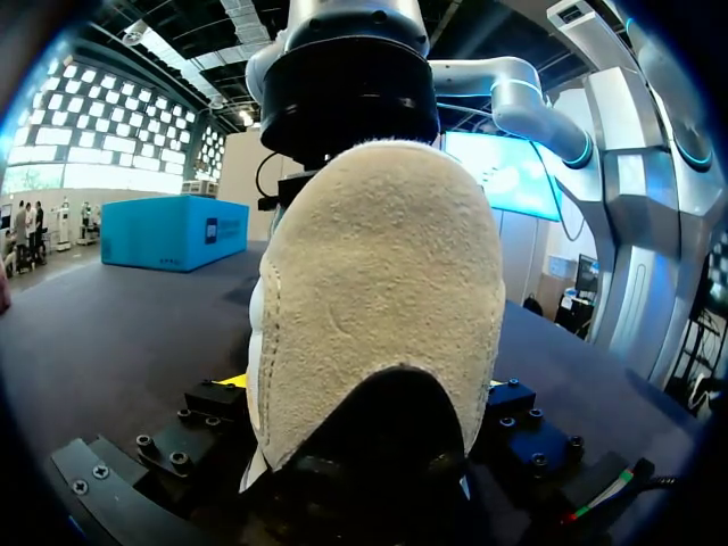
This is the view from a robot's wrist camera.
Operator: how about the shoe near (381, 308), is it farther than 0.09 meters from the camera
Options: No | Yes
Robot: No
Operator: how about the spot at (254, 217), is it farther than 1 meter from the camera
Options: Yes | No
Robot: Yes
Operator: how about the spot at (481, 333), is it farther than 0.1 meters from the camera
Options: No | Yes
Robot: No
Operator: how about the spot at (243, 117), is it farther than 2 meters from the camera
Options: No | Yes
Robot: Yes
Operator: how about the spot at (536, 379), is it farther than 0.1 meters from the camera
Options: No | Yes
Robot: Yes
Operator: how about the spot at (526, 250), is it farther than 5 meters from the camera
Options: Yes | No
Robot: No
